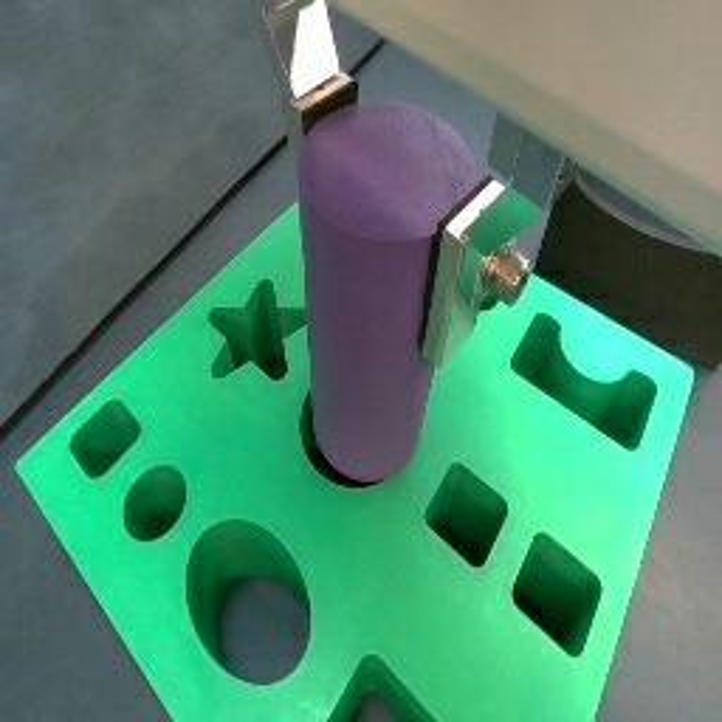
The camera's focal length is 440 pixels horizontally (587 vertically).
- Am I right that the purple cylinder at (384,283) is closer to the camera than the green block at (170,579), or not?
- yes
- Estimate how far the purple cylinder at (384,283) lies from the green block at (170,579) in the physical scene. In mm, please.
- It's about 126 mm.
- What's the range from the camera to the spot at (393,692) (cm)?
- About 16.6 cm from the camera.
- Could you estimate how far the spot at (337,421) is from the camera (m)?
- It's about 0.158 m away.
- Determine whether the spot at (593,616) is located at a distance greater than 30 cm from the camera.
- no
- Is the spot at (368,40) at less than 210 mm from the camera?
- no
